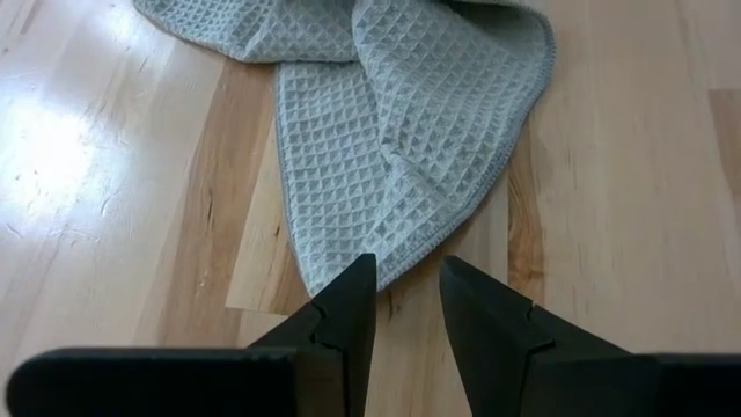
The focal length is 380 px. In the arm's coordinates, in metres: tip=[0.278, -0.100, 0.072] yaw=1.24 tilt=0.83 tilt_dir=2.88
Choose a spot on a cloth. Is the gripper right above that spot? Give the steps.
Cloth: pixel (412, 77)
Going straight down, the gripper lands at: (408, 322)
Error right in the picture ≈ 0.009 m
Error up in the picture ≈ 0.128 m
Picture right, in the arm's axes = (cos(yaw), sin(yaw)) = (cos(1.24), sin(1.24)) = (0.325, 0.946)
Picture up, in the arm's axes = (-sin(yaw), cos(yaw)) = (-0.946, 0.325)
Move = error right × picture right + error up × picture up = 0.009 × (0.325, 0.946) + 0.128 × (-0.946, 0.325) = (-0.118, 0.050) m
Goal = tip + move = (0.278, -0.100) + (-0.118, 0.050) = (0.160, -0.050) m
Distance to move = √((-0.118)² + 0.050²) = 0.128 m
Lined up (within 0.02 m)? 0.128 ≥ 0.02, so no
